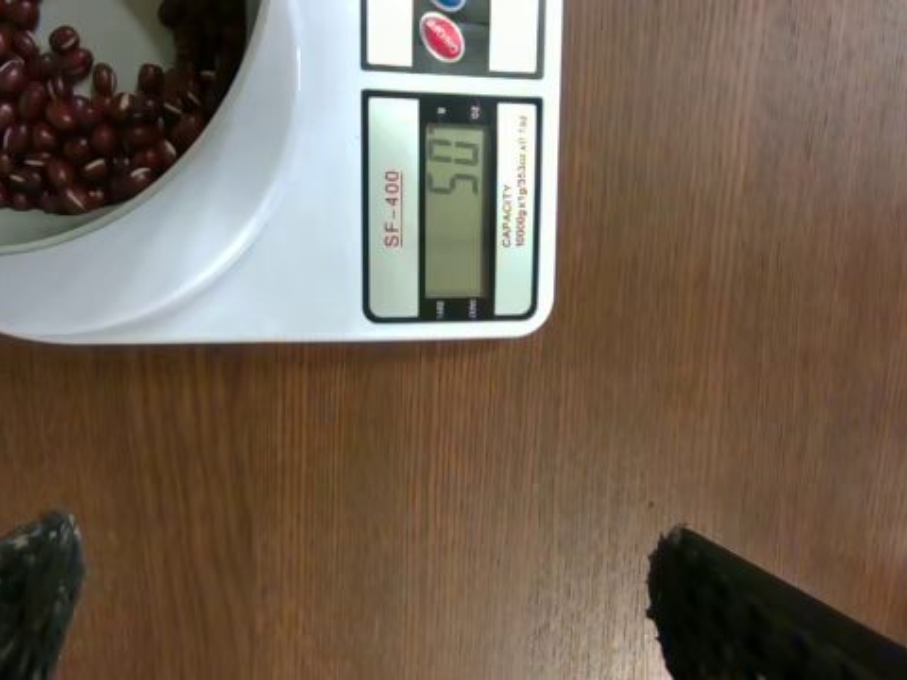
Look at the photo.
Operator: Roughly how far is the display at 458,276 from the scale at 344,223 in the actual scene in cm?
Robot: 3.9 centimetres
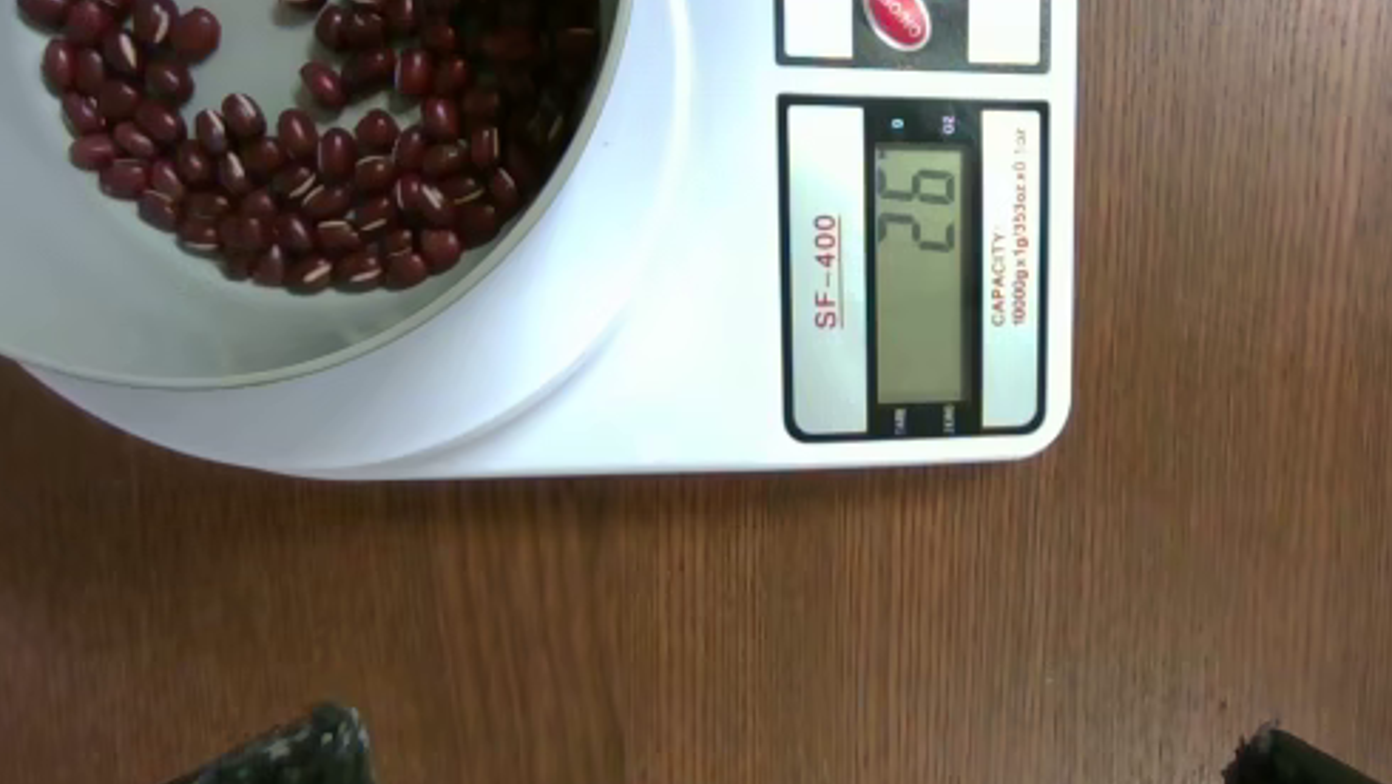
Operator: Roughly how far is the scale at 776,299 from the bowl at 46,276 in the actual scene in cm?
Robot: 11.8 centimetres
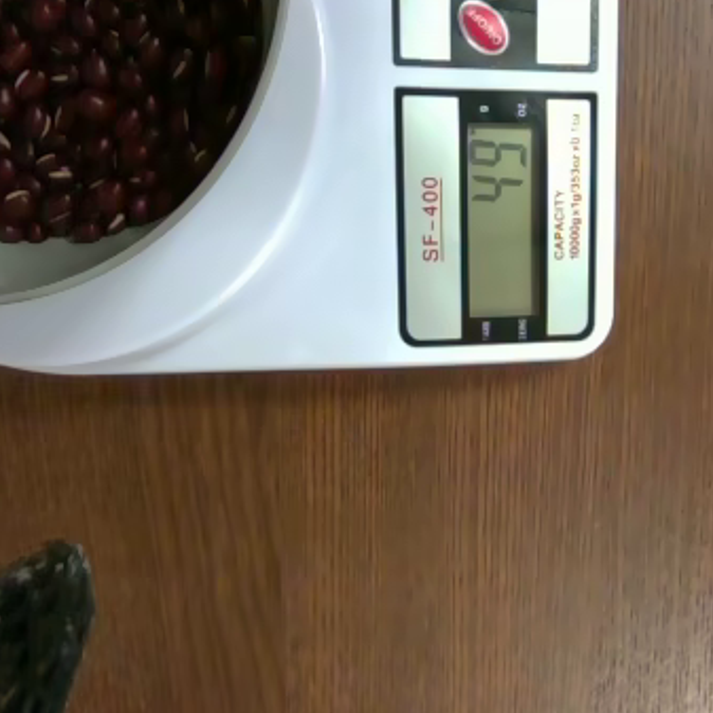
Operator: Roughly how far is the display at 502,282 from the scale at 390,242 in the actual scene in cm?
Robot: 3.3 centimetres
